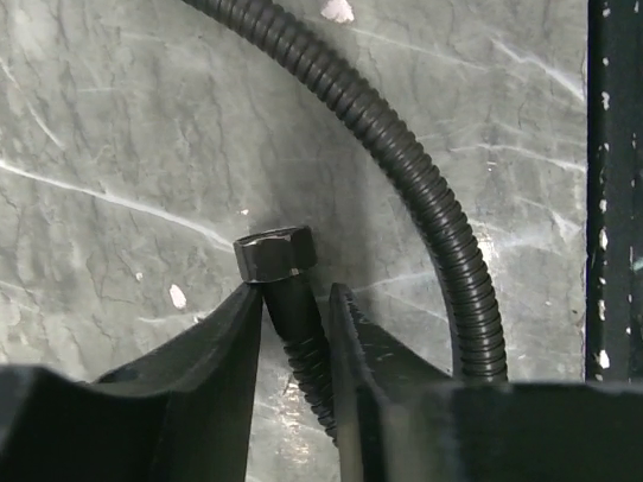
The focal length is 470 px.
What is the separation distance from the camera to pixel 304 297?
14.4cm

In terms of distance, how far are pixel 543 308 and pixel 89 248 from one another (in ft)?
0.504

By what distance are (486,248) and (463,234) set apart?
0.013 m

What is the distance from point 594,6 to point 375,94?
0.068m

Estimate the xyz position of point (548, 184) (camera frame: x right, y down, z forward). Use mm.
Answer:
(70, -17, 143)

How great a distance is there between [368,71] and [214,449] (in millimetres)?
113

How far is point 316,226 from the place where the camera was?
152mm

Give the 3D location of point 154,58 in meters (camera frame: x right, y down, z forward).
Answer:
(-0.054, -0.059, 0.149)

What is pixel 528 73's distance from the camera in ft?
0.455

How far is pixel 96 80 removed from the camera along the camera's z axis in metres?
0.151

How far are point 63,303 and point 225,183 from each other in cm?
7.5

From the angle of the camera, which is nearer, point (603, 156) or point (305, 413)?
point (603, 156)

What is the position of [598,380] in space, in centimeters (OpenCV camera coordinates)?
(8.9, 4.5, 15.0)

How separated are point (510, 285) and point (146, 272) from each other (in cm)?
12.2

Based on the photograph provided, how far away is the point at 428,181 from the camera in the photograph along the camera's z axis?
13.9 cm

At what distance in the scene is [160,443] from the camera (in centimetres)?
6.3

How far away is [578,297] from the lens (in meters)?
0.147

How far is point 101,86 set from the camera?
151mm

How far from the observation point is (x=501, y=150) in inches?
5.62

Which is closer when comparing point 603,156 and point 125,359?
point 603,156

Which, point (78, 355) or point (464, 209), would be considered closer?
point (464, 209)
